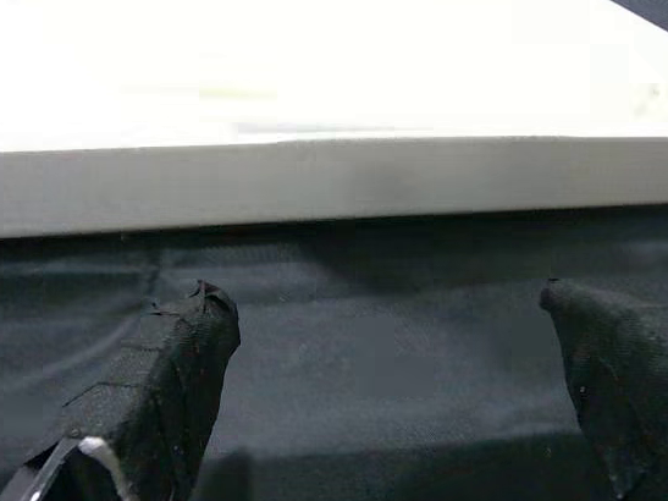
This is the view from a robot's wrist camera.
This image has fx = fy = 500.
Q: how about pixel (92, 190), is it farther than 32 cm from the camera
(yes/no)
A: No.
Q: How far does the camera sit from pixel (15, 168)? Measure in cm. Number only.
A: 14.1
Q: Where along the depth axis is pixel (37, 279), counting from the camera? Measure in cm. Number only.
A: 14.9
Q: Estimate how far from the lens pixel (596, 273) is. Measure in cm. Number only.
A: 16.6
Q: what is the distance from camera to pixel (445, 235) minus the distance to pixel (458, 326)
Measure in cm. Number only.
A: 2.9
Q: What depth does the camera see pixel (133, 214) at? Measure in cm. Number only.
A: 15.5
